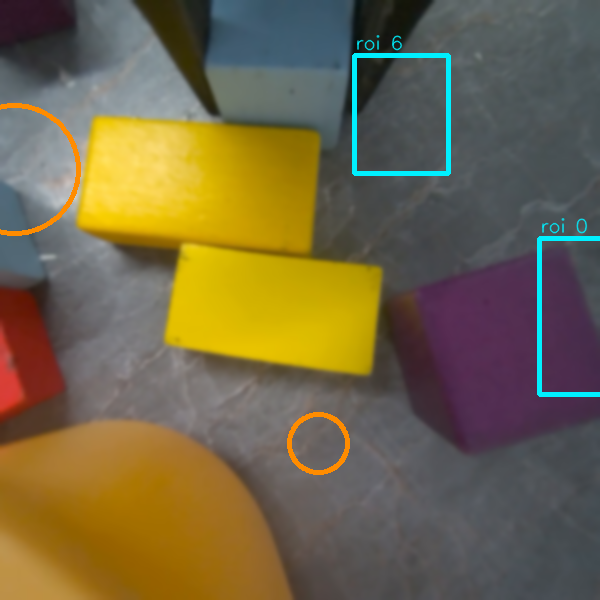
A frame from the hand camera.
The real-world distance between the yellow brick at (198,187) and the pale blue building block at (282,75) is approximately 0.030 m.
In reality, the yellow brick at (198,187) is 0.029 m wide.
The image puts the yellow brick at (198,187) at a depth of 0.083 m.
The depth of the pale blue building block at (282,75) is 0.070 m.
